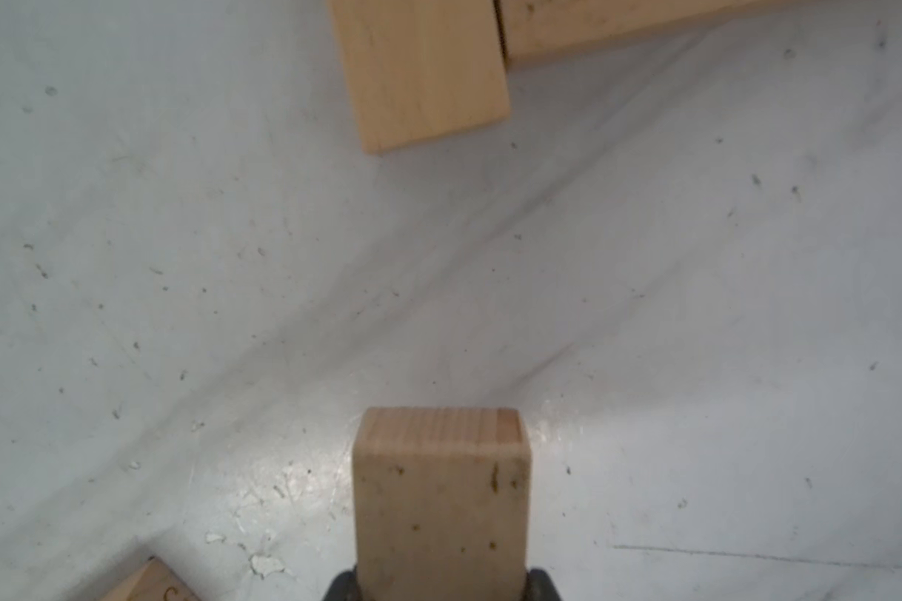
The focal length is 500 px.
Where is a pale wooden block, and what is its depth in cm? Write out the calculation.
Location: (439, 461)
Edges: (359, 583), (523, 583)
Apparent size = 523 - 359 = 164 px
True size ≈ 2.8 cm
Distance = focal length × true size / apparent size = 500 × 2.8 / 164 = 8.5 cm
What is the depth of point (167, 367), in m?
0.12
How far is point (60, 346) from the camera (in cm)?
12.1
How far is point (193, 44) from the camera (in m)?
0.10
